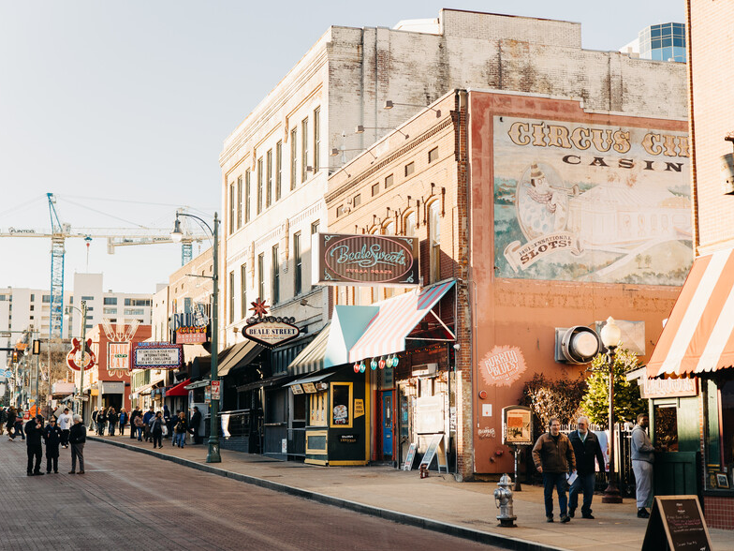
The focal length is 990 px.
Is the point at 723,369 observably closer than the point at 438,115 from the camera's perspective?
Yes

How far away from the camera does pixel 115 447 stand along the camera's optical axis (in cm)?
4554

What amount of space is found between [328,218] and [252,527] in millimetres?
18795

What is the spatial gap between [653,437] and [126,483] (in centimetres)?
1252

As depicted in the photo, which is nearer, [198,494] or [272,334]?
[198,494]

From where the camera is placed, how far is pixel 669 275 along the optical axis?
25888 millimetres

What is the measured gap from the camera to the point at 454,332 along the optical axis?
960 inches

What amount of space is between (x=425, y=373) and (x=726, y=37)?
12236 mm

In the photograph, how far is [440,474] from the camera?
24.7m

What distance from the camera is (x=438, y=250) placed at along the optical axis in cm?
2581

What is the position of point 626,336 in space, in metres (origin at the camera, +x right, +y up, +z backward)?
(6.50, -1.53, -24.87)

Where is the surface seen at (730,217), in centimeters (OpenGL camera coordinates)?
(581, 92, -1589)

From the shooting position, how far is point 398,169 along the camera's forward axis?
28061 mm

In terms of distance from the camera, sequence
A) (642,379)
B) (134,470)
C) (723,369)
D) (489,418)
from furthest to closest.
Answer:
(134,470) > (489,418) > (642,379) > (723,369)

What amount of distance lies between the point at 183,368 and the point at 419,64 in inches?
1021

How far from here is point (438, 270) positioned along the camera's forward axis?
25.7 meters

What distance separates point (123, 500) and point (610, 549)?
10490mm

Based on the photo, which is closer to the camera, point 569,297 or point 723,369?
point 723,369

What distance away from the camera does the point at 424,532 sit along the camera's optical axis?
15.4 metres

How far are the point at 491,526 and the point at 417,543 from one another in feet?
5.43

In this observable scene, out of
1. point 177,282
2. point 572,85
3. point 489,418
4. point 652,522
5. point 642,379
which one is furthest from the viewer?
point 177,282

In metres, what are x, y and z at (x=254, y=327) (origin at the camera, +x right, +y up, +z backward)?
(-3.82, -1.76, -33.45)

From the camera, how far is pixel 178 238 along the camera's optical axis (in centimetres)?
4003
